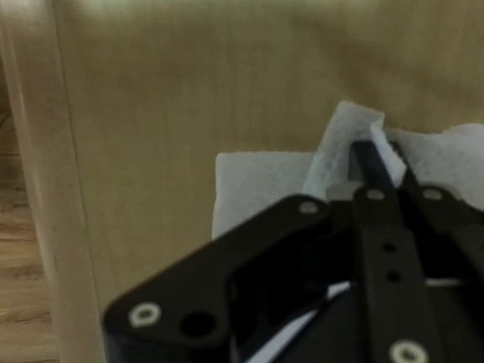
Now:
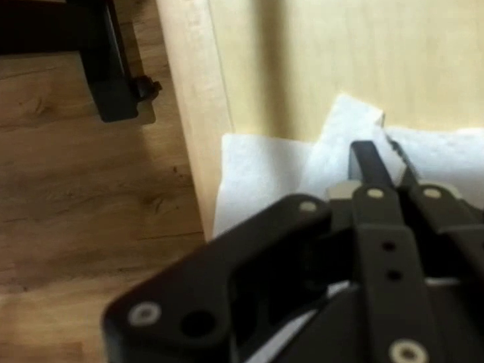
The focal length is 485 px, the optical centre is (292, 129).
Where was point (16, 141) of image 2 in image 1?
out of view
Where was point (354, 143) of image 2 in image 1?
moved
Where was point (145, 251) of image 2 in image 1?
out of view
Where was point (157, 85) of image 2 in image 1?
out of view
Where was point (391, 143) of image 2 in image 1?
moved
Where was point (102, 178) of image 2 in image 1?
out of view
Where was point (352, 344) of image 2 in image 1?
on the gripper
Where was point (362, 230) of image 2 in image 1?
on the gripper
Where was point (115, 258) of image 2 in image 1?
out of view
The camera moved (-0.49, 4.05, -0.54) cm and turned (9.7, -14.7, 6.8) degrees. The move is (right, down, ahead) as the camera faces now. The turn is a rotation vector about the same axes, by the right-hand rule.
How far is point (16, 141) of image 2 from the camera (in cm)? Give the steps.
In image 1: out of view, so can't triangulate
Depth ≈ 107.1 cm
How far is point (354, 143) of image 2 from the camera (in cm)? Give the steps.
In image 1: it moved, so can't triangulate
Depth ≈ 16.6 cm
